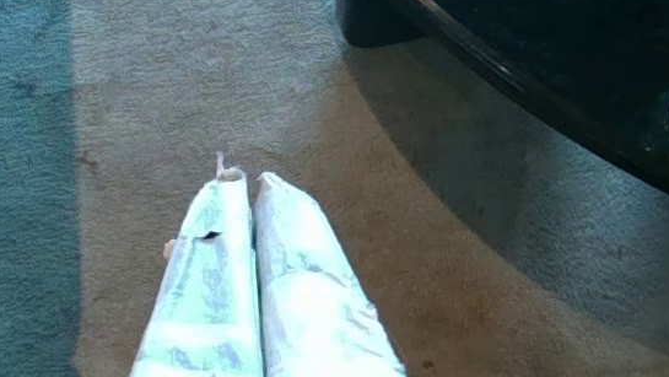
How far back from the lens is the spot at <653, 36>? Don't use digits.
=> four hundred eight millimetres
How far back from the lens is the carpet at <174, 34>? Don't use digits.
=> eight hundred forty-two millimetres
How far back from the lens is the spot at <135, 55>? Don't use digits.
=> eight hundred twenty-seven millimetres
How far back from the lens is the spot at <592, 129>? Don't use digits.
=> three hundred ninety millimetres
